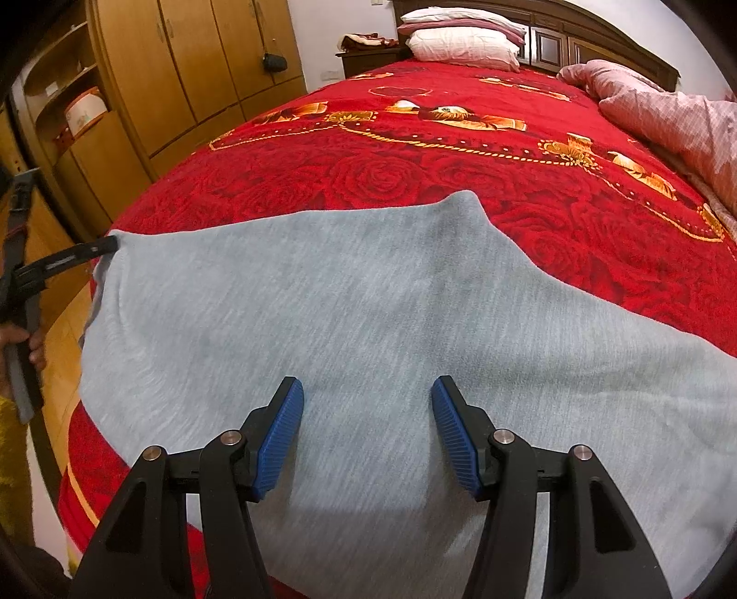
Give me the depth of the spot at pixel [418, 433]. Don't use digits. One hundred four millimetres.
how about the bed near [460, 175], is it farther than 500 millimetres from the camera Nope.
